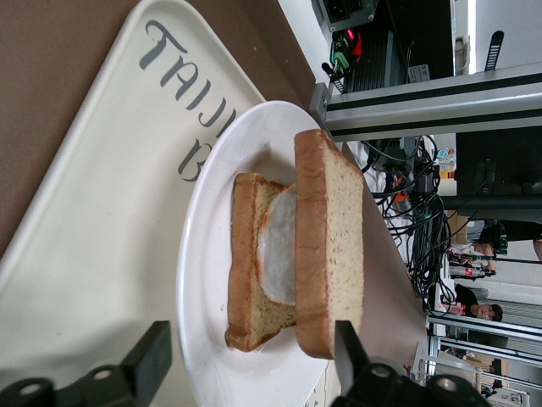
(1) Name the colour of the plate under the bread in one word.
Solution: White
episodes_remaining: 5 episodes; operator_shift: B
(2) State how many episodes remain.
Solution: There are 5 episodes remaining.
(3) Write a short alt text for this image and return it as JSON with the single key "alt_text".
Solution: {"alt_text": "Two slices of bread with a round white and brown filling on a plate, beside a cream tray in a lab-like room"}
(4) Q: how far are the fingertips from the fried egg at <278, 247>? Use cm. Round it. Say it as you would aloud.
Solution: Six centimetres
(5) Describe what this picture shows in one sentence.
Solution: A gripper's black fingers are near a white plate holding two slices of bread with a round, egg-like piece between them, next to a cream tray with lettering on it, with metal framing, tangled cables and people in the background.
